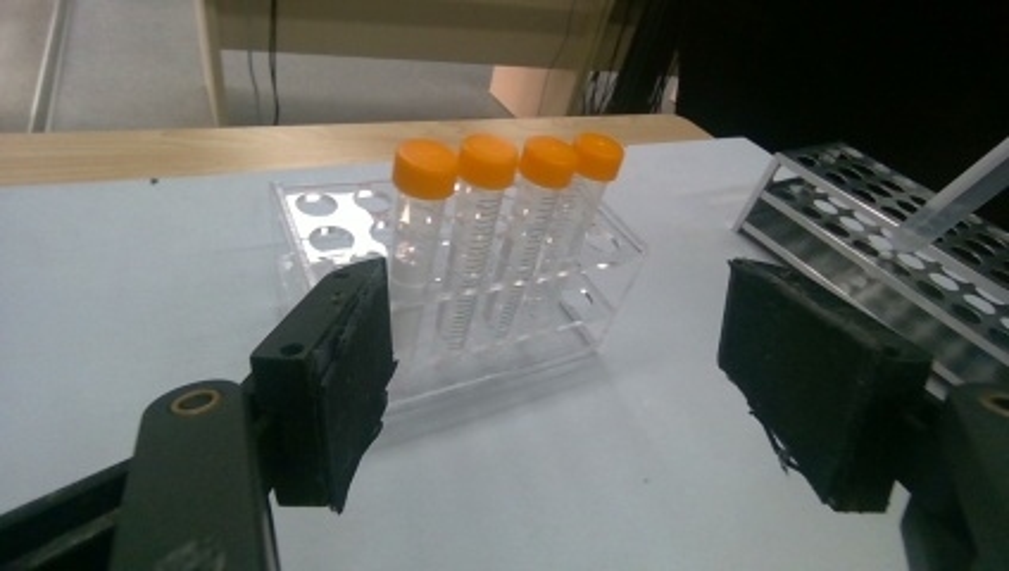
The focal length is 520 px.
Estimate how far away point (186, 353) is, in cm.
22.9
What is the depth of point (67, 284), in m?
0.242
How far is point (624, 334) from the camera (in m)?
0.306
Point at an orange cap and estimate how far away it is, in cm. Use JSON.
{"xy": [424, 170], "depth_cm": 16.0}
